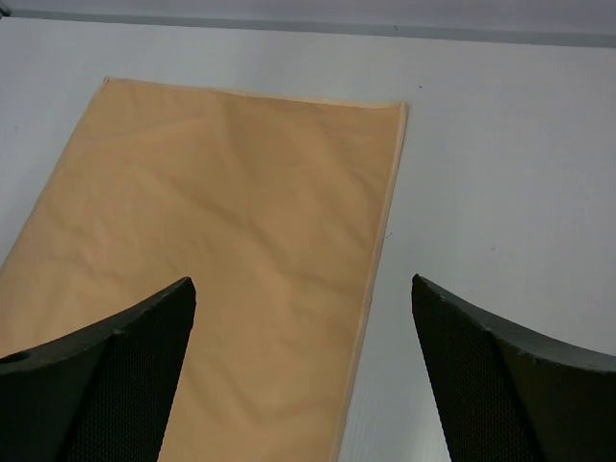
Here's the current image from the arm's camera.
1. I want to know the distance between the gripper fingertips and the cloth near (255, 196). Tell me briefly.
About 12.7in.
